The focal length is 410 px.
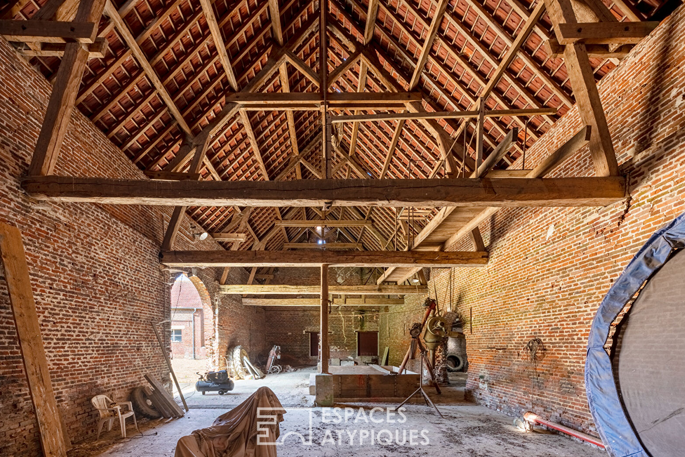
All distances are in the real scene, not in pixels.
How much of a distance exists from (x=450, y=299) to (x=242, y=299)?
28.6 feet

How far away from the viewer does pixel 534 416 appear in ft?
20.6

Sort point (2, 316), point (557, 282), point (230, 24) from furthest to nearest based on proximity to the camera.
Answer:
point (230, 24) → point (557, 282) → point (2, 316)

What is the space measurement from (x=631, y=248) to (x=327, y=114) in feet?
20.3

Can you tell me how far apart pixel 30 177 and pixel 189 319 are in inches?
637

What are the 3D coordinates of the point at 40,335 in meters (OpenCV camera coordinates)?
(-3.67, 1.29, 4.97)

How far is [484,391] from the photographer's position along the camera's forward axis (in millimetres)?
8939

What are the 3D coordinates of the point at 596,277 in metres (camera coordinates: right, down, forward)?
(3.33, 0.64, 5.37)

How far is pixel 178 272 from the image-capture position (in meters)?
10.5

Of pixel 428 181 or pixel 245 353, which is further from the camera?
pixel 245 353

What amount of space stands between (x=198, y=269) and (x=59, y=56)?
7.27 m

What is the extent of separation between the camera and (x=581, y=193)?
4816 millimetres

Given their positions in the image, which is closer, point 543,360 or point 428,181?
point 428,181

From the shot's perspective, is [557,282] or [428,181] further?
[557,282]

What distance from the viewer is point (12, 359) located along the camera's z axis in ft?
15.4

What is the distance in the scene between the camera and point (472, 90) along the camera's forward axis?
7467 millimetres

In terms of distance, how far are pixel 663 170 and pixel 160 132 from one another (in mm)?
8071

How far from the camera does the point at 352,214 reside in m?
17.0

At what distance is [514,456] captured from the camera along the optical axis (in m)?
5.09

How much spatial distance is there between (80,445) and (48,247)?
9.02 ft

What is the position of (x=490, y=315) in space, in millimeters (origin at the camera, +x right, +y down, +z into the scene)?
(3205, 1878, 8837)

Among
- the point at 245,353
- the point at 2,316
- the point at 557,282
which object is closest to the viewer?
the point at 2,316

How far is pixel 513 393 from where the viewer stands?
7.54 m
